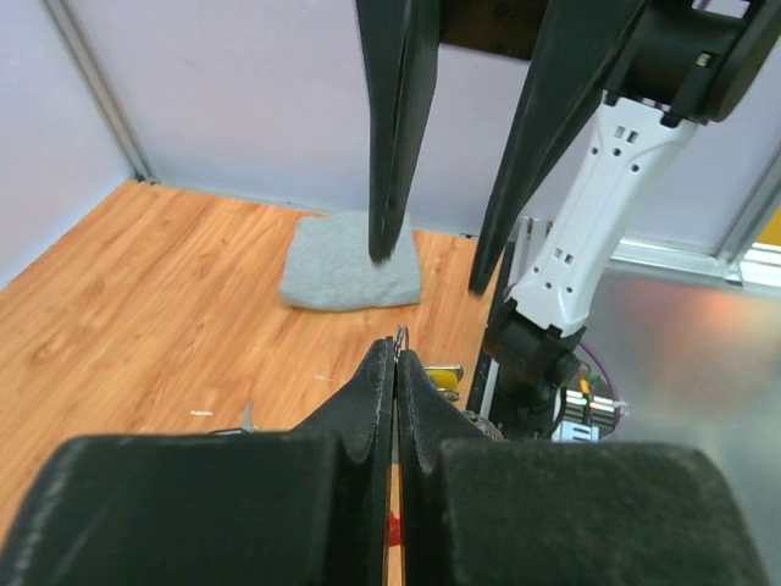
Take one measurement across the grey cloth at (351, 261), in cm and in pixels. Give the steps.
Actual size ~ 19.0 cm
Opposite edges: (286, 261), (417, 261)
Size in pixels = 417 - 286 = 131 px
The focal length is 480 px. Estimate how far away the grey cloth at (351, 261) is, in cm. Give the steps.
Depth = focal length * actual size / size in pixels = 480 * 19.0 / 131 = 69.6 cm
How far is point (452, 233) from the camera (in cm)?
81.6
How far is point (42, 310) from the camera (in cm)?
67.4
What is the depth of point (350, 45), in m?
0.636
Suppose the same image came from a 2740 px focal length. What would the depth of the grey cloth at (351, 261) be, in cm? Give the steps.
Depth = focal length * actual size / size in pixels = 2740 * 19.0 / 131 = 397.4 cm
